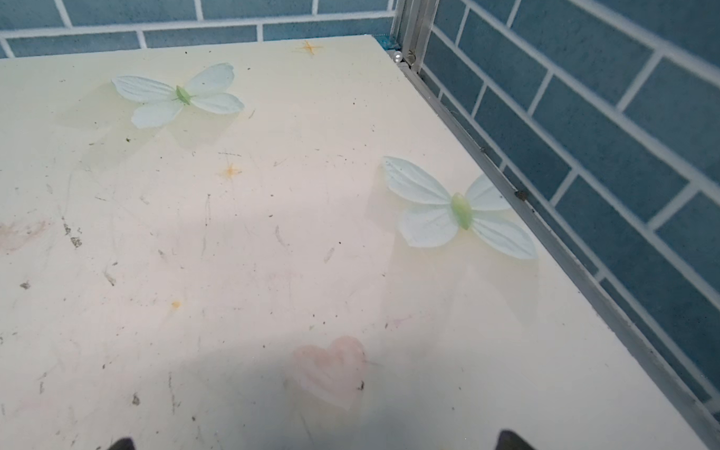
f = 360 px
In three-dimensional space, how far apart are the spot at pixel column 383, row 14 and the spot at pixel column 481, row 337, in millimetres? That's roughly 389 mm.
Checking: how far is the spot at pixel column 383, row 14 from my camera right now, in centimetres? Looks like 45.2 cm.
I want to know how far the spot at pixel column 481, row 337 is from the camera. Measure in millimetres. Somewhere near 196 mm.
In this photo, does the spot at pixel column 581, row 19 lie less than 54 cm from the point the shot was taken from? Yep
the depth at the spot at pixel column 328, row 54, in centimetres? Approximately 38.1 cm.
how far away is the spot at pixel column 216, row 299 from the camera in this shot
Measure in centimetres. The camera is 18.0 cm from the spot at pixel column 216, row 299.
